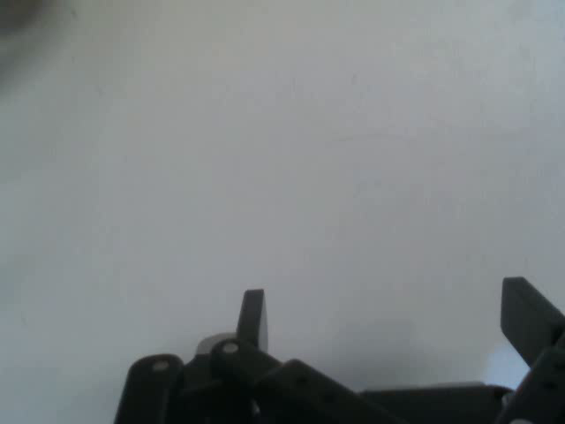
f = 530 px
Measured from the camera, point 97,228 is 0.327 meters away.
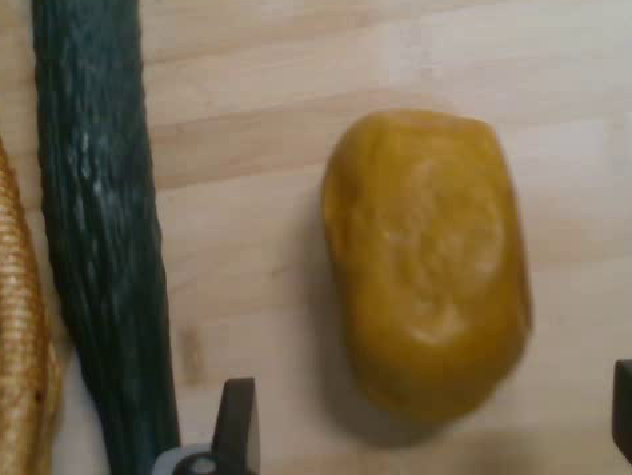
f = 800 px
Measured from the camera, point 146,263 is 0.255 meters away.
